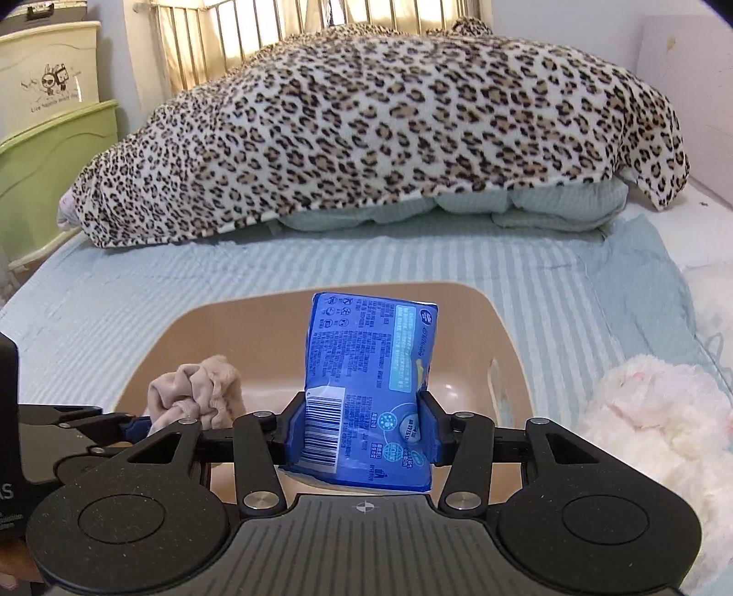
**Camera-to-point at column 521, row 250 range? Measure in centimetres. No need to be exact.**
51 centimetres

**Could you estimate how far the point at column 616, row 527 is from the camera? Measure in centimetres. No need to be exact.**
4 centimetres

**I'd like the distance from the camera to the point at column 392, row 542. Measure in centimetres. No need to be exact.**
5 centimetres

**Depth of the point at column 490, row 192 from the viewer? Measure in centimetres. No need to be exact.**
54 centimetres

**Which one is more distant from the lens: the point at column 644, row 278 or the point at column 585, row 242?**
The point at column 585, row 242

